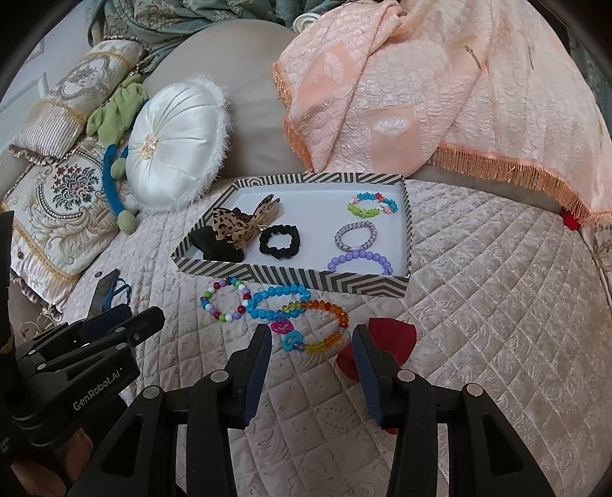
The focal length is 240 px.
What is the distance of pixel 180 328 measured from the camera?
26.1cm

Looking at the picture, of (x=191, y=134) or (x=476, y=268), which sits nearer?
(x=476, y=268)

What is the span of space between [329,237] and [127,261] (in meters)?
0.442

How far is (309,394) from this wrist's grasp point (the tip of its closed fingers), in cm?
9.4

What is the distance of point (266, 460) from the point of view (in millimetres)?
149

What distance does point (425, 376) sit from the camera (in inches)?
7.03

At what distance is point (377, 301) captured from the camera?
0.247 meters

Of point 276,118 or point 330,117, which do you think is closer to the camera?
point 330,117

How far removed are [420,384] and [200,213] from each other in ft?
1.687

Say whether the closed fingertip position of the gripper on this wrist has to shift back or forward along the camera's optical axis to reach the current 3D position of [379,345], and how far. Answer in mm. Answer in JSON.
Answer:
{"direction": "forward", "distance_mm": 62}

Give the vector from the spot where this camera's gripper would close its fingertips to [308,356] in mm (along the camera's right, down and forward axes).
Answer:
(-1, 44, 86)

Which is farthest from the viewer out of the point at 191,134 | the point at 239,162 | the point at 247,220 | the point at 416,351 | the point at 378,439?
the point at 239,162

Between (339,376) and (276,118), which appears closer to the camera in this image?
(339,376)

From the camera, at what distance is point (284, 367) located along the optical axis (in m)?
0.211

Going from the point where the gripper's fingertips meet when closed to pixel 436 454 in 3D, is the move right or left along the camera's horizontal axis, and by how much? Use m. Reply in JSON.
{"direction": "right", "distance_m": 0.032}

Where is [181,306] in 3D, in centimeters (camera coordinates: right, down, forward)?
(-17.3, 4.8, 29.0)

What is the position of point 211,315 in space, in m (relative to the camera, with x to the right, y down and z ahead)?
(-0.118, 0.054, 0.269)

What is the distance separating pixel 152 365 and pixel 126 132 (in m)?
0.809

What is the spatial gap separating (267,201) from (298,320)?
0.725 feet

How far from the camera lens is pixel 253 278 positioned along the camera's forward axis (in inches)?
11.30

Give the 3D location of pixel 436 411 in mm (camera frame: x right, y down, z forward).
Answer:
(40, 44, 56)

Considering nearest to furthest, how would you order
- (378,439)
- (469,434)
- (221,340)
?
1. (469,434)
2. (378,439)
3. (221,340)

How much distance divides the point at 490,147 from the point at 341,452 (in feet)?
1.611

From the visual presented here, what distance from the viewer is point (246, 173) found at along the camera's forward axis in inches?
23.70

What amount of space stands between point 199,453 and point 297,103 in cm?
50.8

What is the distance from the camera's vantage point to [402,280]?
0.218 metres

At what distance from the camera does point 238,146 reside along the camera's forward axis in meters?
0.544
